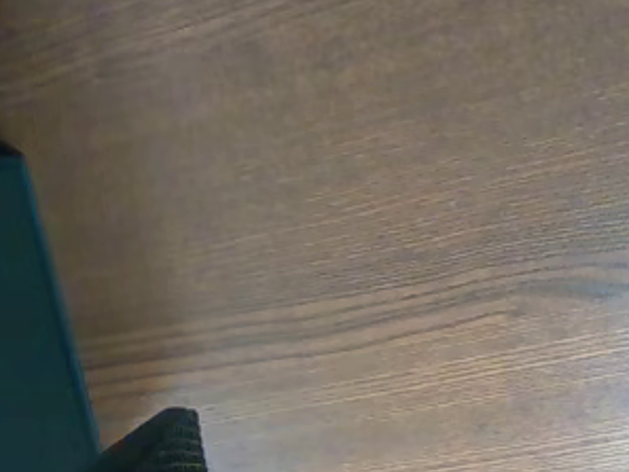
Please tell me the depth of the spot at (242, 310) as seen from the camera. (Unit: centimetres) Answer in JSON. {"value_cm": 38.1}
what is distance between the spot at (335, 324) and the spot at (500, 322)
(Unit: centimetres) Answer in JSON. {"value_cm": 8.6}
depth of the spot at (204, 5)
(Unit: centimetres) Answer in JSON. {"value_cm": 35.8}
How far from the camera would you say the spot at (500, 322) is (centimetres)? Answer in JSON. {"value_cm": 34.0}
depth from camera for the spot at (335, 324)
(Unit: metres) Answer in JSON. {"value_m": 0.366}
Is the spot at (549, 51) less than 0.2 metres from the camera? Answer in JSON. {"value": false}
